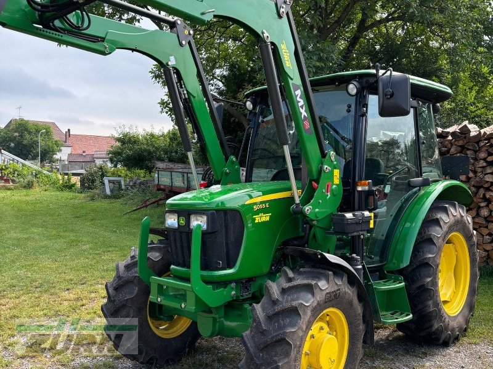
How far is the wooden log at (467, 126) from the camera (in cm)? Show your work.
Edge pixels: (462, 123), (478, 130)
Real size ≈ 26.3 cm
Size in the image = √((478 − 462)² + (130 − 123)²) = 17 px
Focal length ≈ 500 px
Distance = focal length × real size ÷ size in the image = 500 × 26.3 ÷ 17 = 773.5 cm
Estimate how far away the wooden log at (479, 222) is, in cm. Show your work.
Edge pixels: (473, 222), (487, 222)
Real size ≈ 20.1 cm
Size in the image = 487 − 473 = 14 px
Distance = focal length × real size ÷ size in the image = 500 × 20.1 ÷ 14 = 717.9 cm
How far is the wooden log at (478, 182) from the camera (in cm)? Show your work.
Edge pixels: (470, 181), (488, 182)
Real size ≈ 25.4 cm
Size in the image = √((488 − 470)² + (182 − 181)²) = 18 px
Distance = focal length × real size ÷ size in the image = 500 × 25.4 ÷ 18 = 705.6 cm
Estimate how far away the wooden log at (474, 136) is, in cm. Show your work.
Edge pixels: (466, 137), (481, 137)
Real size ≈ 21.4 cm
Size in the image = 481 − 466 = 15 px
Distance = focal length × real size ÷ size in the image = 500 × 21.4 ÷ 15 = 713.3 cm
